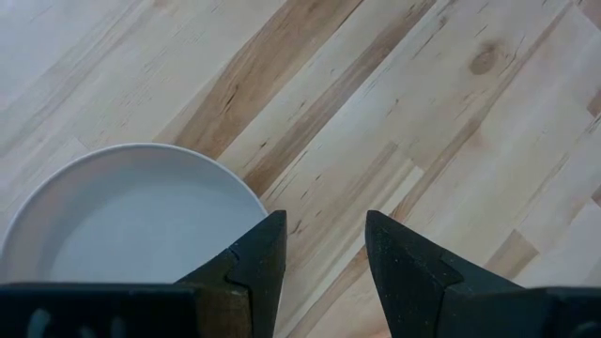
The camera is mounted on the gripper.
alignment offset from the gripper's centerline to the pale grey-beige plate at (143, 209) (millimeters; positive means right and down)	[-129, 48]
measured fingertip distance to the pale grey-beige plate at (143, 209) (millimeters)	174
